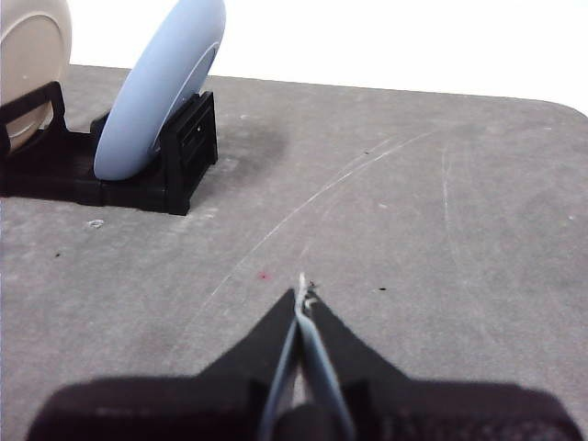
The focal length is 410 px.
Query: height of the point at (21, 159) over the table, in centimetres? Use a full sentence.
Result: Relative to the table, the height of the point at (21, 159) is 2.1 centimetres.
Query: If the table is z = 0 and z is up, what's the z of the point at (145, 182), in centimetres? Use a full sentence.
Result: Measured up from the table, the point at (145, 182) is at 2.4 centimetres.
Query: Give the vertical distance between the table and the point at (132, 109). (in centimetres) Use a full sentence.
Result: Relative to the table, the height of the point at (132, 109) is 10.8 centimetres.
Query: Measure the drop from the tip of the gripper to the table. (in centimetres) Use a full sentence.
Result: The tool tip's height over the table is 11.6 centimetres.
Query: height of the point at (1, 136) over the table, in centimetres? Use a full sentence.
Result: Relative to the table, the height of the point at (1, 136) is 5.4 centimetres.
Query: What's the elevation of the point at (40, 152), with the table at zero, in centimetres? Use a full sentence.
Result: The point at (40, 152) is 1.6 centimetres above the table.
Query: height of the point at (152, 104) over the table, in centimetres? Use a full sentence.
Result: Relative to the table, the height of the point at (152, 104) is 10.8 centimetres.
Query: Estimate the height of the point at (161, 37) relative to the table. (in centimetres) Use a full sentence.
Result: The point at (161, 37) is 15.1 centimetres above the table.
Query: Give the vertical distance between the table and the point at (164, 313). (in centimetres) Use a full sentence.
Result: Measured up from the table, the point at (164, 313) is at 0.0 centimetres.
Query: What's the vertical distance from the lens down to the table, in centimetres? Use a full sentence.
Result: The camera is 21.2 centimetres above the table.
